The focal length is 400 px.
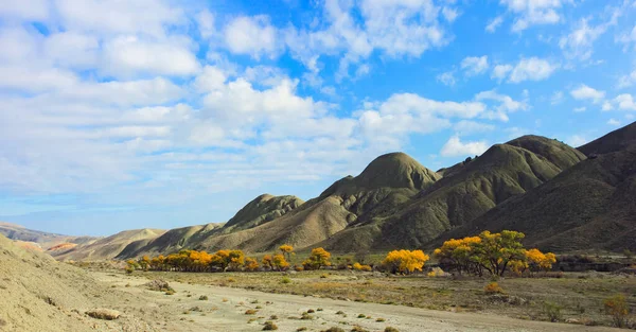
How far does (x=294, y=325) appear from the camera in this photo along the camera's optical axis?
2538 centimetres

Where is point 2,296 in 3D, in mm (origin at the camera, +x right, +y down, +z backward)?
(-11725, 4848, -14844)

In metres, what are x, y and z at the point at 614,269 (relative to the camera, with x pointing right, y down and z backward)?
(47.36, 16.60, -63.81)

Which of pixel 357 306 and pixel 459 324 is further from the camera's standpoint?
pixel 357 306

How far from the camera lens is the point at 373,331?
2291 cm

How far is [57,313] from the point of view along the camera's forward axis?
16.9 meters

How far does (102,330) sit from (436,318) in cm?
2094

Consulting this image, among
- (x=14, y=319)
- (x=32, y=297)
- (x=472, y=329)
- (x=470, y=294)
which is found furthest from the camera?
(x=470, y=294)

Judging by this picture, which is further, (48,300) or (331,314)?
(331,314)

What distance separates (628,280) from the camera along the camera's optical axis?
51594mm

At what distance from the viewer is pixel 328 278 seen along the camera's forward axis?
71.8m

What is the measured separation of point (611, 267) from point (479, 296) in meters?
39.6

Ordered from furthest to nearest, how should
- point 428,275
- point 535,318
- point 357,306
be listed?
point 428,275 > point 357,306 > point 535,318

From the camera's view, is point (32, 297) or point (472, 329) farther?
point (472, 329)

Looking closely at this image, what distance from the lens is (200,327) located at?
24359 mm

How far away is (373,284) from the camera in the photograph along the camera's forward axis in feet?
183

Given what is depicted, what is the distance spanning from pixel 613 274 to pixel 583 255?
49.3 ft

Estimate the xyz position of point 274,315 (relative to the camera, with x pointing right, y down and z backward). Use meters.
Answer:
(-3.17, 10.76, -28.75)

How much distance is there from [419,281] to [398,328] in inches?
1559

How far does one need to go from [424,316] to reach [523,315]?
7.69m

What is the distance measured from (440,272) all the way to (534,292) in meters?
33.1

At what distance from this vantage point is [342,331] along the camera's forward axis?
73.2ft

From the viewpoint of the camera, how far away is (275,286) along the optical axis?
54.8 metres
